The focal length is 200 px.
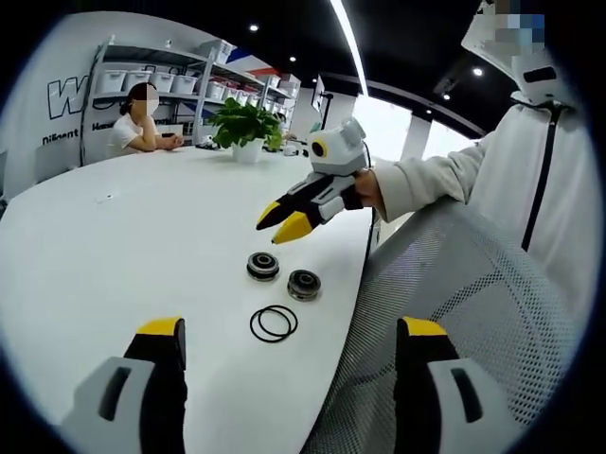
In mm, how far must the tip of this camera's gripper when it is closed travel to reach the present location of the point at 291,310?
114

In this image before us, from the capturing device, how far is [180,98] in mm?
1733

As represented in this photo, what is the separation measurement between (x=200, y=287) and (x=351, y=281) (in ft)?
0.721

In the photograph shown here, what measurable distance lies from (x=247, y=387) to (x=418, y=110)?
623.5cm

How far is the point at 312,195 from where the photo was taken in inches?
11.55

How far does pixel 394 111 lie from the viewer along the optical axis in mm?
4366

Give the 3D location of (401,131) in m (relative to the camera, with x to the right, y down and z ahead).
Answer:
(2.825, -2.732, 4.515)

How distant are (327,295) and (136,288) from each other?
0.833ft

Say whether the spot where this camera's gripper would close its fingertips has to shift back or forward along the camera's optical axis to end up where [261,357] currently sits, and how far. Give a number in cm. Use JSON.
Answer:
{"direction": "forward", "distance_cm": 4.7}

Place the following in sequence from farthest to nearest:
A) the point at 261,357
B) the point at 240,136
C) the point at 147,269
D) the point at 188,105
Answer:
1. the point at 188,105
2. the point at 240,136
3. the point at 147,269
4. the point at 261,357

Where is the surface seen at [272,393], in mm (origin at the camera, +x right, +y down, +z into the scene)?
(-23, 143, 130)

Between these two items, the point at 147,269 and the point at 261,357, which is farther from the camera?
the point at 147,269

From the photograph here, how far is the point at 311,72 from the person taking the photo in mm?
4077

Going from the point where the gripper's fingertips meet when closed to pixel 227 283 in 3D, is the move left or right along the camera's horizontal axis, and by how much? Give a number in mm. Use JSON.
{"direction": "left", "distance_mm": 95}

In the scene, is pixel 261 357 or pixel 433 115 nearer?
pixel 261 357

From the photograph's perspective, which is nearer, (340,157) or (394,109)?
(340,157)

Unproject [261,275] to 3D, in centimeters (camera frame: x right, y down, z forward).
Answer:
(-4.8, 5.9, 25.1)

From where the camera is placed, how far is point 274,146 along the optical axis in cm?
83.4

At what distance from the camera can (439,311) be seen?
152mm

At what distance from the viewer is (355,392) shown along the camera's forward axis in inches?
5.77

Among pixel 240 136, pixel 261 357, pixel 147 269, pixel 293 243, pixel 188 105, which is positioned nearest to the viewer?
pixel 261 357

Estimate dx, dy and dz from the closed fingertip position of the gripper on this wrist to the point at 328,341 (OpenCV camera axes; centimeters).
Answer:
(2.9, 6.4, 7.8)

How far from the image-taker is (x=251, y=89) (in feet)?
10.411

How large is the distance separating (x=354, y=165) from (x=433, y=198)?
0.507 feet

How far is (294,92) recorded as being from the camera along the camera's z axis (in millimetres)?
3900

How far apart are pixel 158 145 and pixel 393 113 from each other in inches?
222.53

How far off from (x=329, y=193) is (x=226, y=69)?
3.111m
